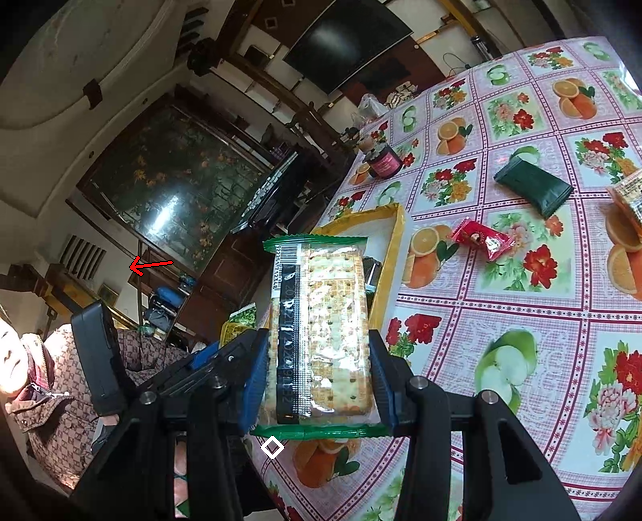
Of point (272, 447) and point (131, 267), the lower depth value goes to point (272, 447).
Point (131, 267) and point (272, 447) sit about 4.12 m from each other.
